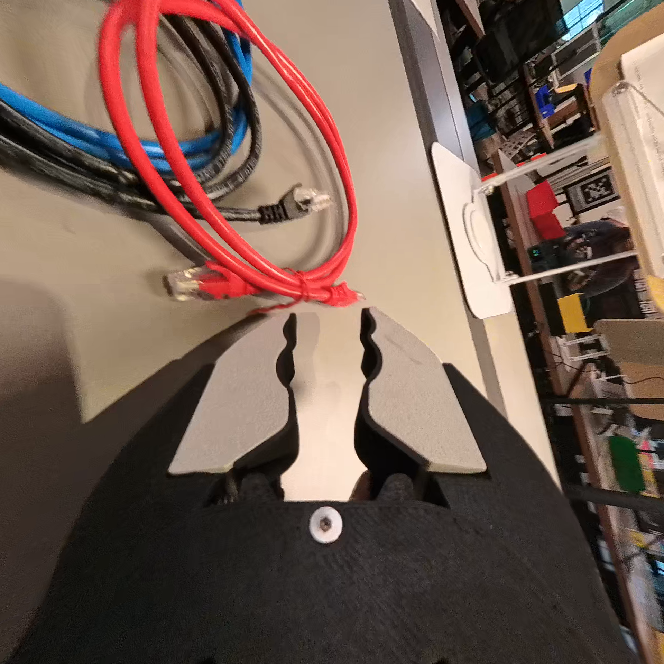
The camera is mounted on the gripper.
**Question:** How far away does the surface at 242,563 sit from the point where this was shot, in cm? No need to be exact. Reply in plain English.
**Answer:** Along the camera's viewing axis, the surface at 242,563 is 5 centimeters out.

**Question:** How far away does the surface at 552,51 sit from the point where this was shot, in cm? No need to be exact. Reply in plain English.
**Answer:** Along the camera's viewing axis, the surface at 552,51 is 270 centimeters out.

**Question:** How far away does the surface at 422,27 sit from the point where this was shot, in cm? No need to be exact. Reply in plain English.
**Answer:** Along the camera's viewing axis, the surface at 422,27 is 41 centimeters out.

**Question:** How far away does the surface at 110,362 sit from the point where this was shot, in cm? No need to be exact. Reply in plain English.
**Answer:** Along the camera's viewing axis, the surface at 110,362 is 10 centimeters out.

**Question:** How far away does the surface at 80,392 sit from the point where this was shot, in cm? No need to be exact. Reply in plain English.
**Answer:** Along the camera's viewing axis, the surface at 80,392 is 10 centimeters out.

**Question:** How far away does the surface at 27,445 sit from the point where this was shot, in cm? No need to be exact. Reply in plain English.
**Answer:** Along the camera's viewing axis, the surface at 27,445 is 9 centimeters out.

